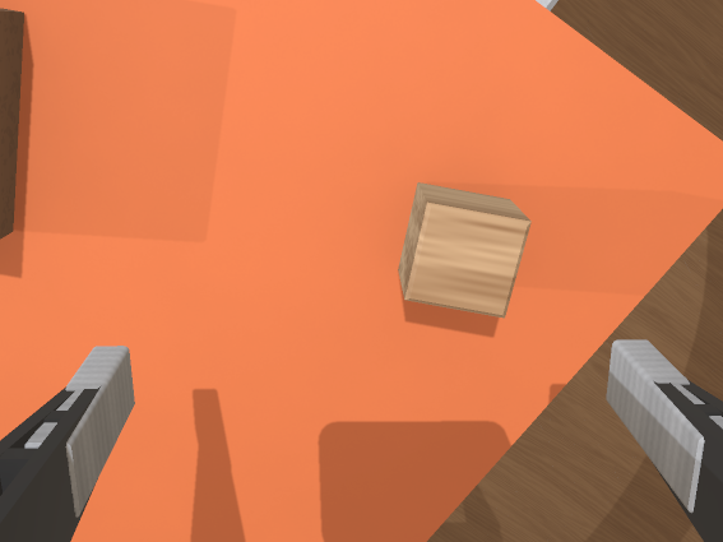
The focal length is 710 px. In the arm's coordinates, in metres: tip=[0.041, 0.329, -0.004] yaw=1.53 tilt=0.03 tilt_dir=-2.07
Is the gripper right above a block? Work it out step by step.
Block: pixel (462, 250)
Spot straight below the gripper: (361, 269)
Gap right in the image ~ 0.026 m
Gap up in the image ~ 0.014 m
Image right, in the arm's axes = (cos(yaw), sin(yaw)) = (cos(1.53), sin(1.53)) = (0.041, 0.999)
Image up, in the arm's axes = (-sin(yaw), cos(yaw)) = (-0.999, 0.041)
Move = gap right * image right + gap up * image up = 0.026 * (0.041, 0.999) + 0.014 * (-0.999, 0.041) = (-0.013, 0.027) m
Target = tip + move = (0.041, 0.329) + (-0.013, 0.027) = (0.028, 0.356) m
Length of the move = sqrt((-0.013)**2 + 0.027**2) = 0.030 m
Lined up (within 0.02 m)? 0.030 >= 0.02, so no
